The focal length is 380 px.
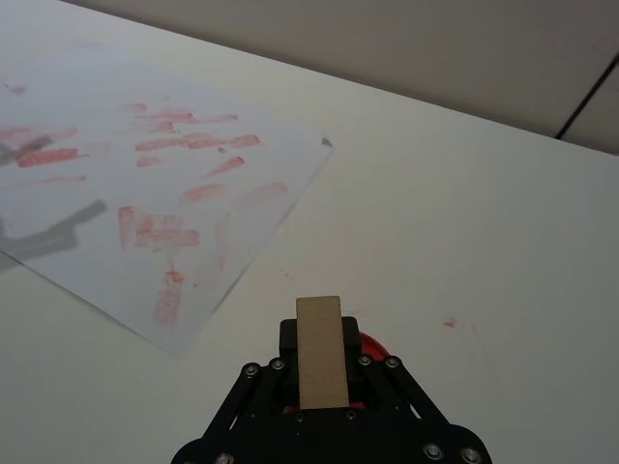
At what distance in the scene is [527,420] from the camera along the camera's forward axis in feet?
0.670

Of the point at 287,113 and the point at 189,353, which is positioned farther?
the point at 287,113

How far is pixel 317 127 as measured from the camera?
1.107 ft

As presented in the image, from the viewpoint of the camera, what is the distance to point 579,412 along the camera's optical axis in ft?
0.683

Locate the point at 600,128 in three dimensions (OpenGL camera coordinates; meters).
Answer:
(0.261, 0.093, -0.336)

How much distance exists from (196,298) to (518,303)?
20.7 cm

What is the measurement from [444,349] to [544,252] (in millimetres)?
115

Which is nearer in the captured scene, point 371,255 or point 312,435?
point 312,435

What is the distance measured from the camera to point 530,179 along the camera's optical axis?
12.38 inches

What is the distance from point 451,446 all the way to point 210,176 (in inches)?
9.68

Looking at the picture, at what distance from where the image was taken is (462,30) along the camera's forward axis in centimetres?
31.8

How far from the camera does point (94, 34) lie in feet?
1.308

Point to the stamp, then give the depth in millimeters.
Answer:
[322,352], 143 millimeters

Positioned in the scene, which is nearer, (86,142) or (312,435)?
(312,435)

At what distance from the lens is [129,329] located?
22.1 centimetres

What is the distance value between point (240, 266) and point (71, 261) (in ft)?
0.355

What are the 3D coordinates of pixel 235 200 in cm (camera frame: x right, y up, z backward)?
(-5.3, 2.4, -28.2)

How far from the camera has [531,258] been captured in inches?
10.60
